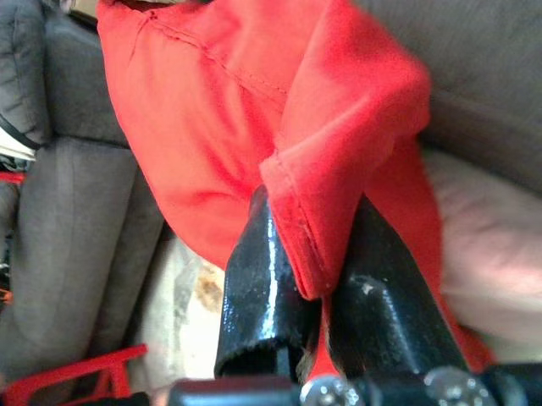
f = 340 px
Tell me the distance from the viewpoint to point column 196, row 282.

Roughly 105.2 cm from the viewpoint.

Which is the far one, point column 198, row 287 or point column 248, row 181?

Point column 198, row 287 is further.

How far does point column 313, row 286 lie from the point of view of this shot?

Roughly 5.7 cm.

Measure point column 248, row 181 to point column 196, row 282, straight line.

It comes to 99.5 cm.

